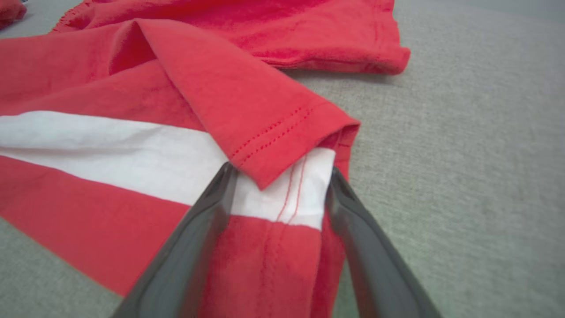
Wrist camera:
The shorts at x=110, y=136 appears at a camera distance of 4.2 in.
Of the two, the point at x=277, y=149 and the point at x=501, y=112, the one nearest the camera is the point at x=277, y=149.
The distance from the camera to the point at x=496, y=287 is 2.8 in.
The real-world distance between the point at x=321, y=88 and the shorts at x=110, y=136 is approximately 4.7 in.
